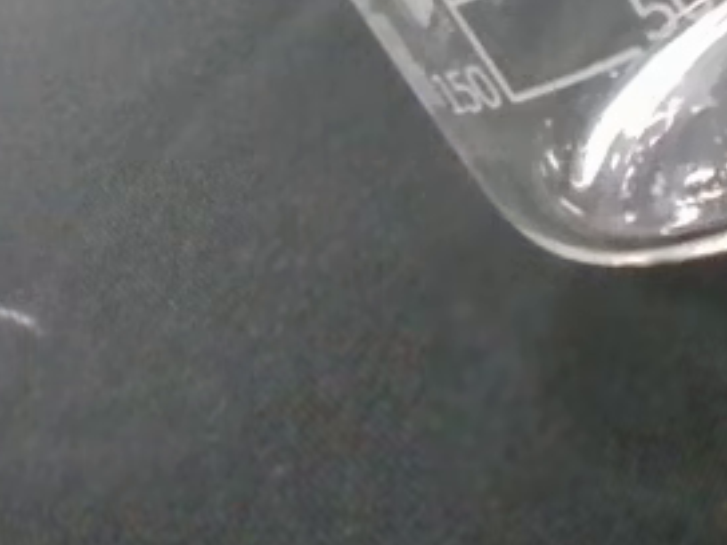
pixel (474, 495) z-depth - 0.136 m
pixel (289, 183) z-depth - 0.211 m
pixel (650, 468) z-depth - 0.128 m
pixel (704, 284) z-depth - 0.146 m
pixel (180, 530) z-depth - 0.154 m
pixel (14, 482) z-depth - 0.179 m
